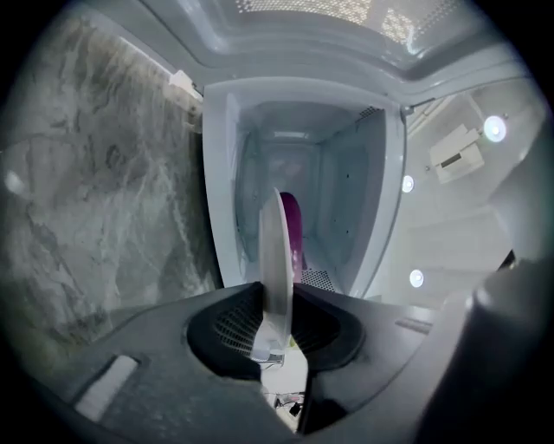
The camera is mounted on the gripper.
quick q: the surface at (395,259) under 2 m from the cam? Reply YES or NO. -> NO
